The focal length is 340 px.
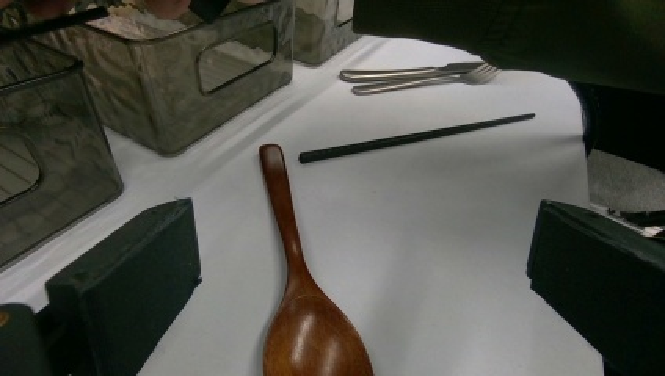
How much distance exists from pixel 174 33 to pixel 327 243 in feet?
0.473

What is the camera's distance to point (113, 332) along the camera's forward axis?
0.060 metres

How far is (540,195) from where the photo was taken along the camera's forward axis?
24.4 cm

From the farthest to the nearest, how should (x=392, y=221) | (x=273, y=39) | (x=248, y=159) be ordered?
(x=273, y=39), (x=248, y=159), (x=392, y=221)

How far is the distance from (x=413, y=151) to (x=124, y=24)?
0.346 meters

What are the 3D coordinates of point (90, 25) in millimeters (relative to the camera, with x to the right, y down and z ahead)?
(-132, -89, 184)

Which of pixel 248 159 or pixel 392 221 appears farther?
pixel 248 159

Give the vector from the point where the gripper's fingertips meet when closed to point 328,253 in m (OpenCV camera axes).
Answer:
(-0.012, 0.028, 0.074)

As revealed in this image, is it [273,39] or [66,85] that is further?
[273,39]

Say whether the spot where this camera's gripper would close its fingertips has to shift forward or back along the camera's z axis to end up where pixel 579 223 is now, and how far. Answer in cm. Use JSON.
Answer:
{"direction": "back", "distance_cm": 4.3}

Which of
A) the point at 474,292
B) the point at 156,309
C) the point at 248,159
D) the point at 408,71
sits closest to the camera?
the point at 156,309

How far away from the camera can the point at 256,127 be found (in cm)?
26.2

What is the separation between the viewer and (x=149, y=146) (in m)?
0.227

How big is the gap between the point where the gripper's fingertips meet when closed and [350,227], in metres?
0.090

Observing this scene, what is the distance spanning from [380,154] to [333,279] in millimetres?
114

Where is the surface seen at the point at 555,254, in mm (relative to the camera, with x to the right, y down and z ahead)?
(49, 14, 74)

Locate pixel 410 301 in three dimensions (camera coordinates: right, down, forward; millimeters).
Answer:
(39, 57, 172)

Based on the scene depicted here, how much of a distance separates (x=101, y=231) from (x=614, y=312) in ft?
0.691

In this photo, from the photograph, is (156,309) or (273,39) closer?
(156,309)

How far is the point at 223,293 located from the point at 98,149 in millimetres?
100

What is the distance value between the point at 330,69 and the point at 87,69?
209 millimetres

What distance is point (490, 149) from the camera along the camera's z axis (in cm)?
27.8

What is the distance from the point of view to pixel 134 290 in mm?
65

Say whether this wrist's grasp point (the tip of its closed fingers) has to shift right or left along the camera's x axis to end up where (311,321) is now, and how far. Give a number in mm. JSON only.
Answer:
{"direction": "left", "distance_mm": 18}

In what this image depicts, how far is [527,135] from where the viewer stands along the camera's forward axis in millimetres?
300

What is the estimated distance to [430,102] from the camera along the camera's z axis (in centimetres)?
32.3

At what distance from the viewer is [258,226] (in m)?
0.195
